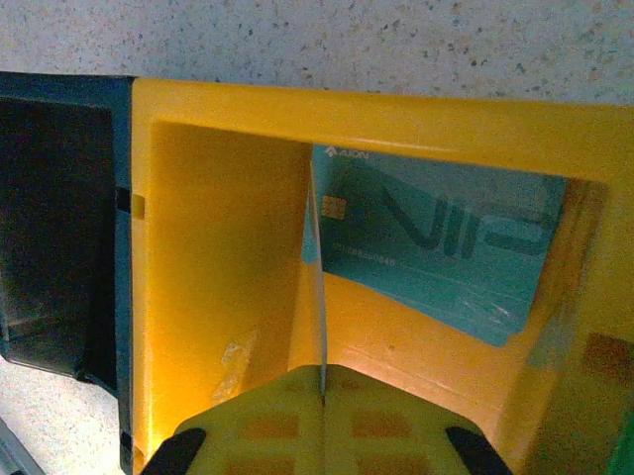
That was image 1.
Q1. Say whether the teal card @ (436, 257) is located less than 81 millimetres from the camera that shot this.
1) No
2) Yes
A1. 1

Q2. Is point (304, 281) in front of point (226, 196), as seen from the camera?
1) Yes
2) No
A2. 2

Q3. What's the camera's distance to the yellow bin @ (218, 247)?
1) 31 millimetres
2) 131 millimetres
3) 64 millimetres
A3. 2

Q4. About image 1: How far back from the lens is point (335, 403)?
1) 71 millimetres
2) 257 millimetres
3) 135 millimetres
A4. 1

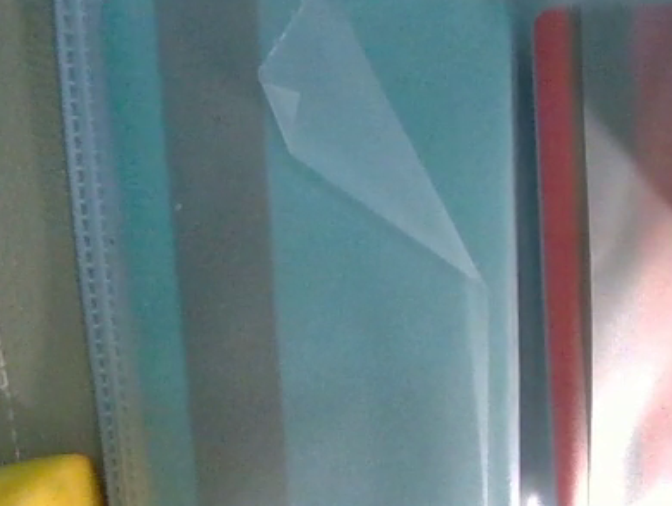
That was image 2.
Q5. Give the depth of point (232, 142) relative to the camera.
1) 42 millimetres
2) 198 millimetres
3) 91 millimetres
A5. 3

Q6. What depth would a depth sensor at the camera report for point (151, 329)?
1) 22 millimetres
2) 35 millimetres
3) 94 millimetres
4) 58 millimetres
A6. 3

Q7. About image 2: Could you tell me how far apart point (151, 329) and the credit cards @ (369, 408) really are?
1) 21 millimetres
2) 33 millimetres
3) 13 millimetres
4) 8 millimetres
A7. 2

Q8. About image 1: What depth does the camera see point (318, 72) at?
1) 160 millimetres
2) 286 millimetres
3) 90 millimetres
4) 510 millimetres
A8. 1

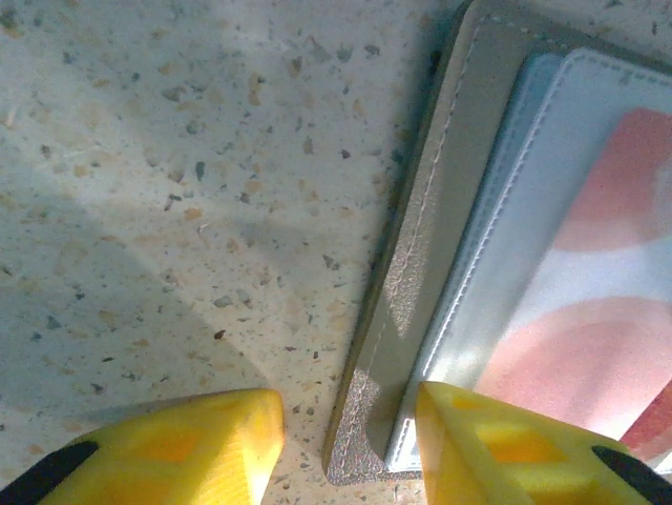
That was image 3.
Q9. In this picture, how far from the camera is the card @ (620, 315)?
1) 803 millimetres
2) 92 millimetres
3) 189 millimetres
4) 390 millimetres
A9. 2

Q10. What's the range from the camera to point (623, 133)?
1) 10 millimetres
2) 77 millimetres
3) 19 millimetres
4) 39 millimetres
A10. 2

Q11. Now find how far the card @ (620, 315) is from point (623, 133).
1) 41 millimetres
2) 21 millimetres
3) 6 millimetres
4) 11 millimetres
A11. 1

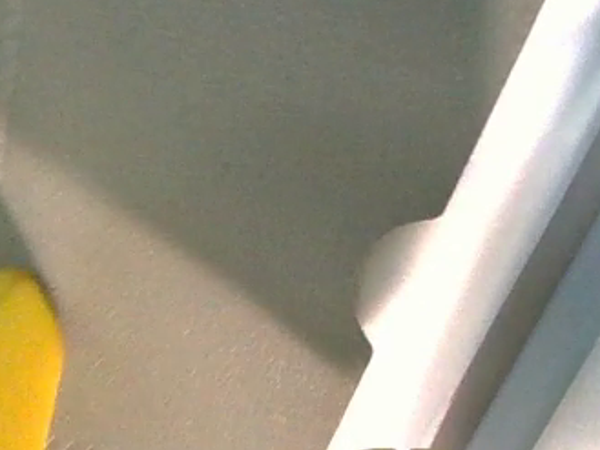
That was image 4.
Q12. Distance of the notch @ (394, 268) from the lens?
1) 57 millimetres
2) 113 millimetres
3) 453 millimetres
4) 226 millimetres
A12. 2

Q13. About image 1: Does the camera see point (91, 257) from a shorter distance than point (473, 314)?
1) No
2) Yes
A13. 1

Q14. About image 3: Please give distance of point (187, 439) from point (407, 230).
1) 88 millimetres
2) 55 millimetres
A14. 2

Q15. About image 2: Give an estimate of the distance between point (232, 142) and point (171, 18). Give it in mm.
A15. 17 millimetres

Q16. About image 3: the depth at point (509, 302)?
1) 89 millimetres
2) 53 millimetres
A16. 1

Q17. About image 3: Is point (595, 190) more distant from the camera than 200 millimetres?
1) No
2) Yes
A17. 1

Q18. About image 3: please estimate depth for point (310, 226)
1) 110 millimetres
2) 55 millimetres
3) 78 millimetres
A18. 3

